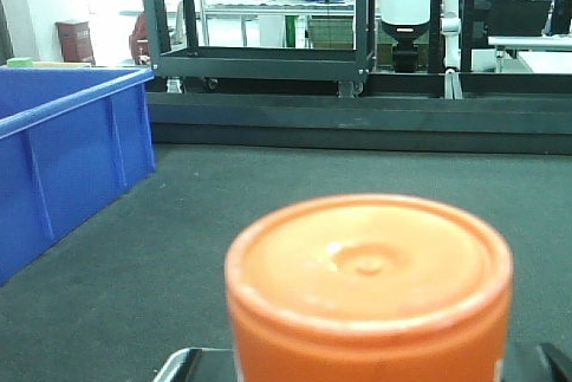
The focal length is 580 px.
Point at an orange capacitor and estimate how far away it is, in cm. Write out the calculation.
Location: (369, 298)
Endpoints: (236, 361), (500, 361)
Size in pixels = 500 - 236 = 264 px
Real size ~ 3.7 cm
Depth = focal length * real size / size in pixels = 580 * 3.7 / 264 = 8.1 cm
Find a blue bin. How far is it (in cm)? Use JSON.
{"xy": [67, 129], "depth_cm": 74.8}
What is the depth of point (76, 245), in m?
0.748
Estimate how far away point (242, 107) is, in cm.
111.1
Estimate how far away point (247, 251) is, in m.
0.090
